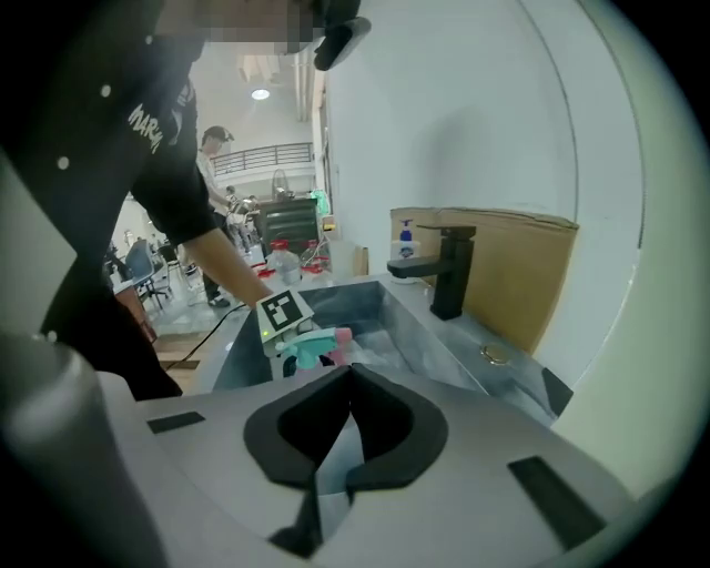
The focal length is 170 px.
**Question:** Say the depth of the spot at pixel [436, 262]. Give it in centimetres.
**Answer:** ~24.0 cm.

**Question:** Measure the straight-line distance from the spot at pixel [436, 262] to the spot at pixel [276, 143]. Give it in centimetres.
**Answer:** ~656.3 cm.

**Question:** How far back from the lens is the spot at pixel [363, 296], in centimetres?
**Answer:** ~48.8 cm.

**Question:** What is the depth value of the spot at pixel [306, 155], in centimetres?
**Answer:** ~473.2 cm.

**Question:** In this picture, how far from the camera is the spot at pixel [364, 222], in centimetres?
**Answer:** ~110.9 cm.

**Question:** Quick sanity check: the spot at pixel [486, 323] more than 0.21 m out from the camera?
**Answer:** Yes.

